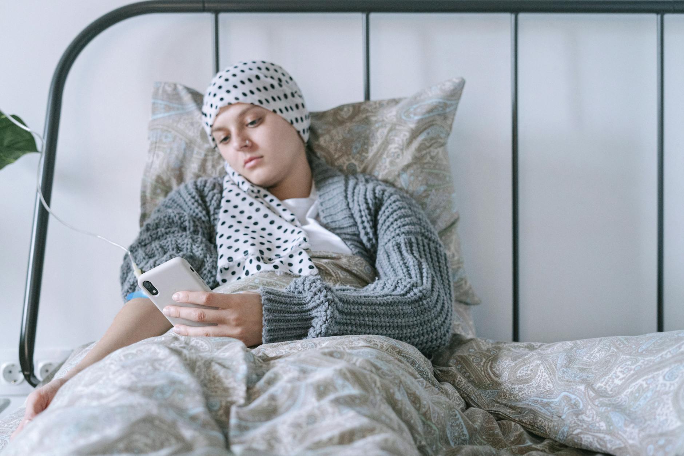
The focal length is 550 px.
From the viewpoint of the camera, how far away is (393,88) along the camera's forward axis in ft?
4.44

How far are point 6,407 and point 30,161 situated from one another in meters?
0.57

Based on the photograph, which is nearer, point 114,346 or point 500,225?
point 114,346

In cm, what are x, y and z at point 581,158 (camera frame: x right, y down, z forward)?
(58, -17, 134)

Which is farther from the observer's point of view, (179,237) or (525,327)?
(525,327)

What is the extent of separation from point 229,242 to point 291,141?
256 mm

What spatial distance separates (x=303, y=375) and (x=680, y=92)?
125 centimetres

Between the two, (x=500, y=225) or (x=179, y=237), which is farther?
(x=500, y=225)

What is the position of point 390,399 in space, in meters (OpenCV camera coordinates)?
(0.05, 0.18, 0.57)

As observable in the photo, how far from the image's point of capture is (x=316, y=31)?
134 centimetres

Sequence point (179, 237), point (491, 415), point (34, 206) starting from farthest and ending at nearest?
point (34, 206) → point (179, 237) → point (491, 415)

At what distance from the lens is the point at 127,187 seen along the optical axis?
135cm

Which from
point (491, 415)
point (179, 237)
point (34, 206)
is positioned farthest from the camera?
point (34, 206)

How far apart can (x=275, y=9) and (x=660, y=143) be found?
3.09 ft

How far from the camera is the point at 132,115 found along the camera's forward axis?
134 cm

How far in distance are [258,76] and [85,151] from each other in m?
0.51

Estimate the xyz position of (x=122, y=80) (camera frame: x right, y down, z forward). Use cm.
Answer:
(-53, -36, 133)

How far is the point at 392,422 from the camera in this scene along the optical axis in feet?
1.72

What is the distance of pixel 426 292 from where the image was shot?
3.01ft

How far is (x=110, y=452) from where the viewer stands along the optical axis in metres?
0.43

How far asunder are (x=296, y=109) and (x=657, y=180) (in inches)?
34.7

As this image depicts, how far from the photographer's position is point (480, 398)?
807mm

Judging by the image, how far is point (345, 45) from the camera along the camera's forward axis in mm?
1346
